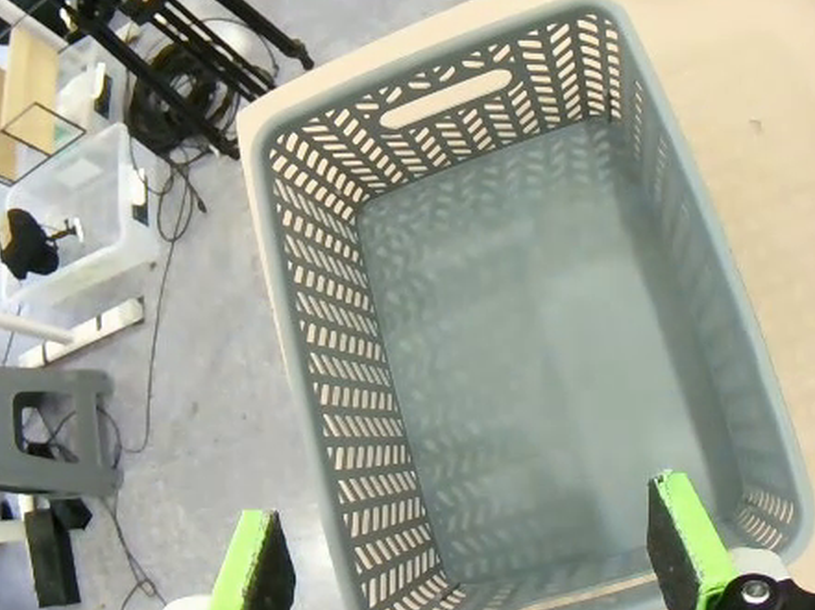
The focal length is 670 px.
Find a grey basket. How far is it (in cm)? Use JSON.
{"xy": [520, 329], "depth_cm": 43.2}
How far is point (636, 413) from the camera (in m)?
0.405
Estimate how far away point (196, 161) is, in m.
1.645
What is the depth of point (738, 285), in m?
0.284
